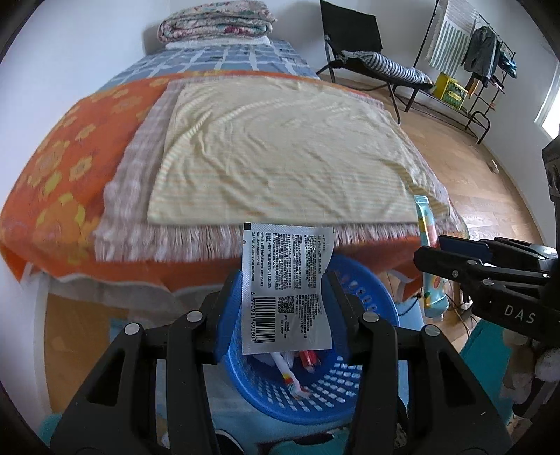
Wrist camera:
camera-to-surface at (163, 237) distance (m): 0.231
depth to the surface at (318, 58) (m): 1.515
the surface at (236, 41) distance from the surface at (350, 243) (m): 1.419
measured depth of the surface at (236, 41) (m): 0.990
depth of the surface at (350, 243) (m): 0.272
